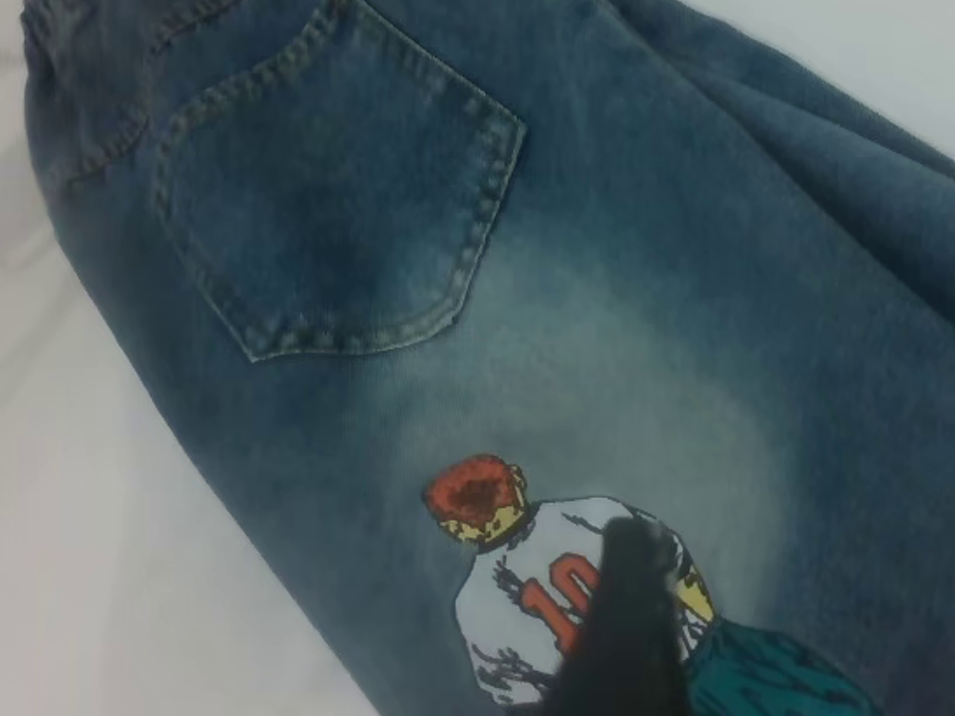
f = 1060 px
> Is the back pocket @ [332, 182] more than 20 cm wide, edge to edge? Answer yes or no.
no
